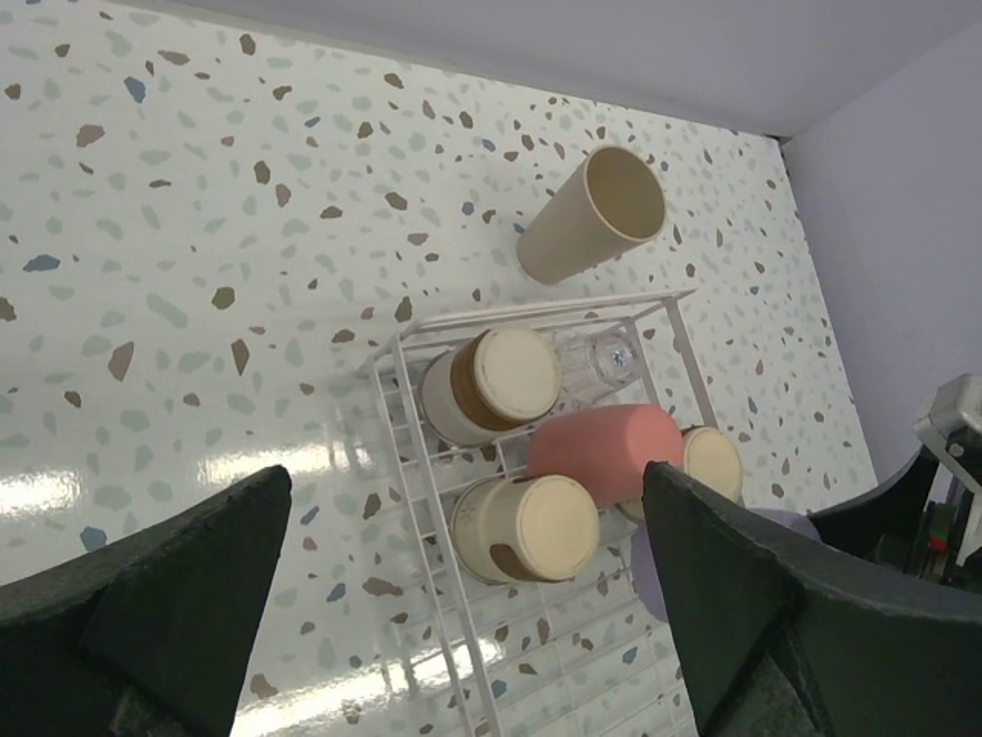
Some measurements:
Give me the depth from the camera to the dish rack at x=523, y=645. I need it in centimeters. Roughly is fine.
48 cm
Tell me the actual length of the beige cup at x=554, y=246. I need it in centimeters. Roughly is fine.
14 cm
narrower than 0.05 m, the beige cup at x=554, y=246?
Nope
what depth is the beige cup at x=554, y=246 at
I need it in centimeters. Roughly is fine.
53 cm
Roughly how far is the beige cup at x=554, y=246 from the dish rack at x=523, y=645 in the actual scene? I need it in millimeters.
337 mm
